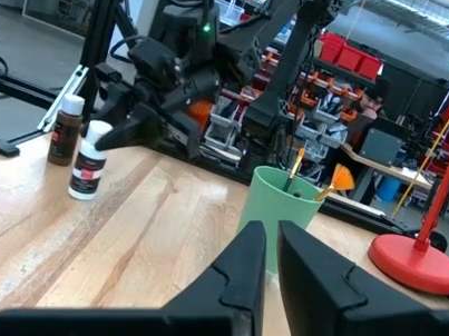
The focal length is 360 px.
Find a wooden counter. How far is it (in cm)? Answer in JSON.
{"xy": [9, 248], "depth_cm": 33.1}
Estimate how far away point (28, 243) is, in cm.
34.8
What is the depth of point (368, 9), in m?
4.44
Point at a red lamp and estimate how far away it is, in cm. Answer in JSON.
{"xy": [420, 263], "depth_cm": 58.5}
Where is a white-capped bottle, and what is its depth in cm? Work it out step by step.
Position in the image: (86, 162)
Edges: (78, 200), (102, 122)
Span in pixels = sqrt((102 - 78)^2 + (200 - 122)^2) = 82 px
Physical span ≈ 10.1 cm
Depth = focal length * physical span / span in pixels = 360 * 10.1 / 82 = 44.3 cm
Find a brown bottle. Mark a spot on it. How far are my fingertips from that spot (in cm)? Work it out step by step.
Where the fingertips would meet: at (269, 236), depth ≈ 10.9 cm
Brown bottle: at (67, 129), depth ≈ 49.8 cm
Forward = object depth - fingertip depth = 49.8 - 10.9 = 38.9 cm
Right of the fingertips ≈ -24.0 cm
Down from the fingertips ≈ -8.0 cm
Total distance = sqrt(forward^2 + right^2 + down^2) = sqrt(38.9^2 + (-24.0)^2 + (-8.0)^2) = 46.4 cm
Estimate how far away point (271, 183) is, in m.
0.45
